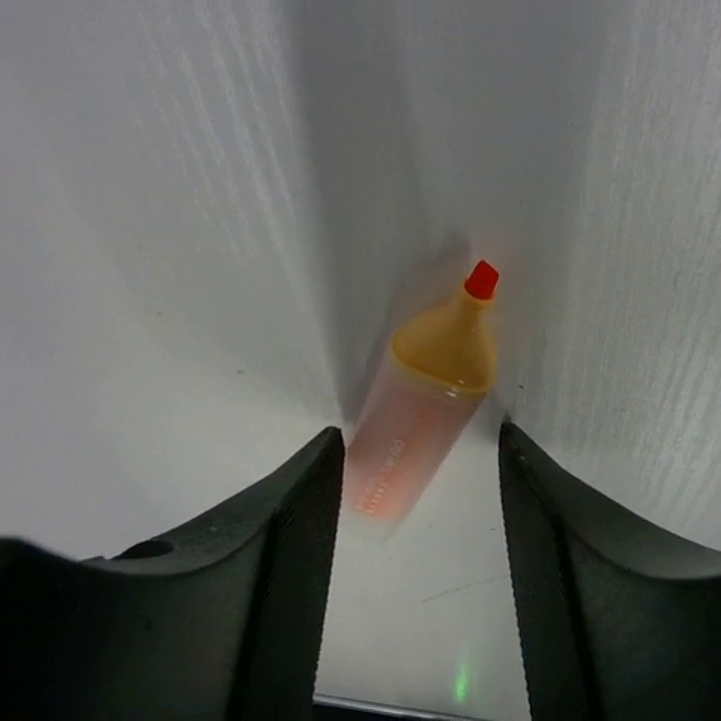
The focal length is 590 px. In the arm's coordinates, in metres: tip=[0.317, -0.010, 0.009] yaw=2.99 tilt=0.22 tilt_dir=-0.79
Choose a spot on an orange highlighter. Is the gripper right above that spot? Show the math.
Orange highlighter: pixel (436, 376)
Going straight down, the gripper lands at: (416, 437)
Error right in the picture ≈ 0.006 m
Error up in the picture ≈ 0.031 m
Picture right, in the arm's axes = (cos(yaw), sin(yaw)) = (cos(2.99), sin(2.99)) = (-0.989, 0.151)
Picture up, in the arm's axes = (-sin(yaw), cos(yaw)) = (-0.151, -0.989)
Move = error right * picture right + error up * picture up = 0.006 * (-0.989, 0.151) + 0.031 * (-0.151, -0.989) = (-0.011, -0.030) m
New position = tip + move = (0.317, -0.010) + (-0.011, -0.030) = (0.306, -0.040) m
Distance to move = sqrt((-0.011)^2 + (-0.030)^2) = 0.032 m
Lined up (within 0.02 m)? 0.032 >= 0.02, so no
